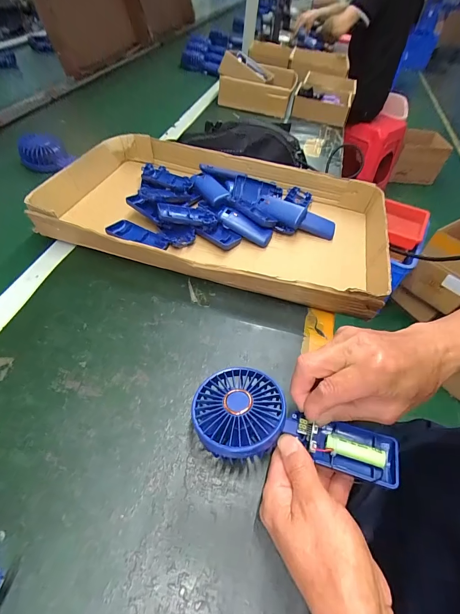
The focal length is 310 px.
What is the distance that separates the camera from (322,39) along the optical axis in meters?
1.64

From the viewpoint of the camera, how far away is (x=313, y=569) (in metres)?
0.20

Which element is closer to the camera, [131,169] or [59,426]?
[59,426]

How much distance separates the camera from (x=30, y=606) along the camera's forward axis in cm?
23.1

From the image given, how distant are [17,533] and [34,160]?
2.082 ft

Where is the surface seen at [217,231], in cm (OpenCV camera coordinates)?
(-2.0, -12.4, 51.1)

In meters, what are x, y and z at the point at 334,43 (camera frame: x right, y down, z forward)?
(0.520, -1.316, 1.548)

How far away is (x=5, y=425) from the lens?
312mm

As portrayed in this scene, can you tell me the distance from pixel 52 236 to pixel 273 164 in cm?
40.7

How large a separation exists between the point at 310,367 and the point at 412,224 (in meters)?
1.42

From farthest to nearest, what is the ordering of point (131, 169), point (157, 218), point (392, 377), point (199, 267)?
1. point (131, 169)
2. point (157, 218)
3. point (199, 267)
4. point (392, 377)

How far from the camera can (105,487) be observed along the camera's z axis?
0.922ft

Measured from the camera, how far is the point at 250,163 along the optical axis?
0.60 metres

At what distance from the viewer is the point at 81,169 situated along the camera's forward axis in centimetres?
54.6

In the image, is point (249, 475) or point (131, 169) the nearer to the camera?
point (249, 475)

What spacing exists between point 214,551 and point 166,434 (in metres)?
0.11

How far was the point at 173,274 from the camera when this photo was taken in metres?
0.45

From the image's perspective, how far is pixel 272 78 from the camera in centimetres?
92.5

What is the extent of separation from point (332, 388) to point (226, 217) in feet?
1.13

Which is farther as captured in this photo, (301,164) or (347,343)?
(301,164)

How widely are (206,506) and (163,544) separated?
0.04m

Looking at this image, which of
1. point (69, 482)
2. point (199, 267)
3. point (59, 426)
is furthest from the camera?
point (199, 267)

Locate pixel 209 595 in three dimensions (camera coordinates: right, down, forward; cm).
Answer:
(-1.6, 22.5, 24.2)
